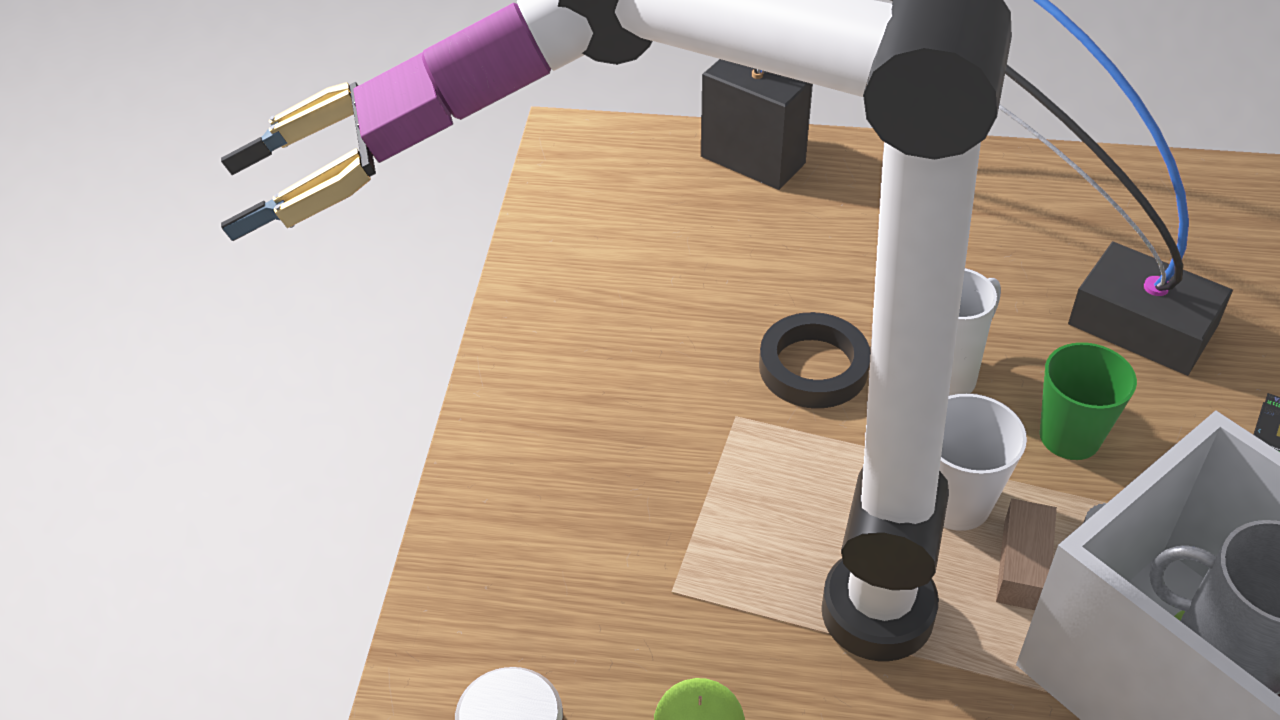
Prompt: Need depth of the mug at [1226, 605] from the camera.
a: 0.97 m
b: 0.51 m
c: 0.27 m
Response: a: 0.97 m

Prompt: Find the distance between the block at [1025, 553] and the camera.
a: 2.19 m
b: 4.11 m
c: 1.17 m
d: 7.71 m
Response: c: 1.17 m

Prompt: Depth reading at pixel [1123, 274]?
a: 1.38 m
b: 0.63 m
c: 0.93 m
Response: a: 1.38 m

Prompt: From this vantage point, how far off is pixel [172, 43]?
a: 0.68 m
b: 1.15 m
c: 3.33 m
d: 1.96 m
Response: c: 3.33 m

